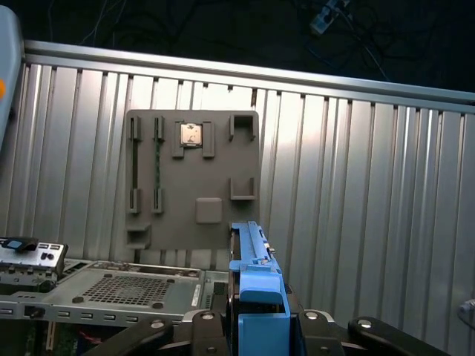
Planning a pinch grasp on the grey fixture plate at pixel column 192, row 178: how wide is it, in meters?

Edge to edge, the grey fixture plate at pixel column 192, row 178 spans 0.204 m.

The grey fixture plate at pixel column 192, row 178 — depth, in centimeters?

Relative to the camera, the grey fixture plate at pixel column 192, row 178 sits at a depth of 45.9 cm.

